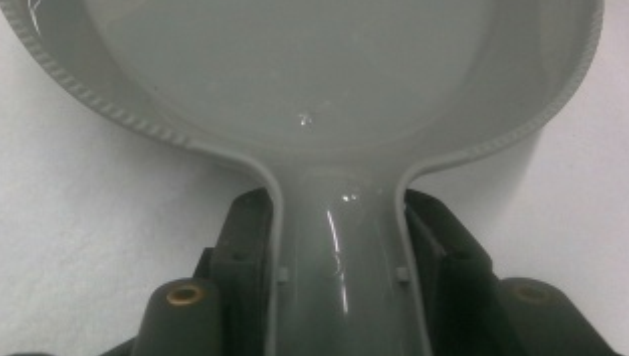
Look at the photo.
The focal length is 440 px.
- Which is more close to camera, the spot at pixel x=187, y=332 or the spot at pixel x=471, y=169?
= spot at pixel x=187, y=332
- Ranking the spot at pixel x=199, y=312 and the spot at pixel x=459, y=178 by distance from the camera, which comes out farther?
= spot at pixel x=459, y=178
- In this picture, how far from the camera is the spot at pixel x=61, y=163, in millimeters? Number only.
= 121
